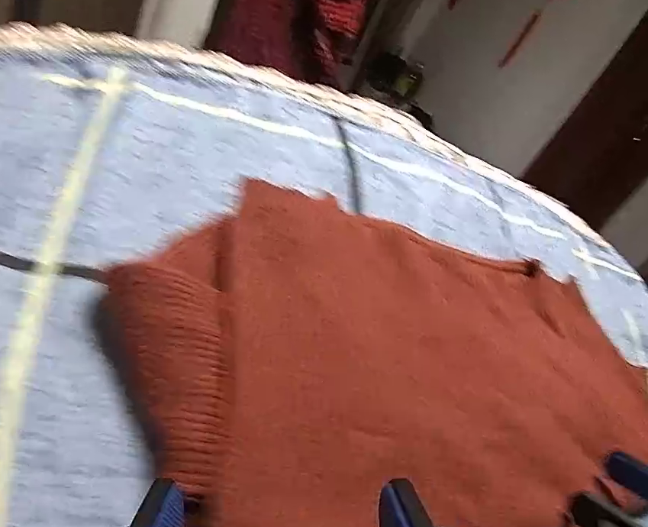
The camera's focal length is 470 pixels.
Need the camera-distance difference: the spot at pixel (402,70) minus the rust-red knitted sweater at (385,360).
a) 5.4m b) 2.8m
b
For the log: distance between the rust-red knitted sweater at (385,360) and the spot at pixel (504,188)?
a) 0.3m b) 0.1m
a
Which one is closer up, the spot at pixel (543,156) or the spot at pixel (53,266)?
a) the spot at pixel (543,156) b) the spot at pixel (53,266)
b
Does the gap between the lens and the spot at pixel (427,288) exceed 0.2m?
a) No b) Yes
b
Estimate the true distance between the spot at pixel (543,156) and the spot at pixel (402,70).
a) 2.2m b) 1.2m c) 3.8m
b
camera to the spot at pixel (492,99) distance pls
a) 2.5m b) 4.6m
a
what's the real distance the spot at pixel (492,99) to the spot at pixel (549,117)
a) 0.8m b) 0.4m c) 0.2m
b
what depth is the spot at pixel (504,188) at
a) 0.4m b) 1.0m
a
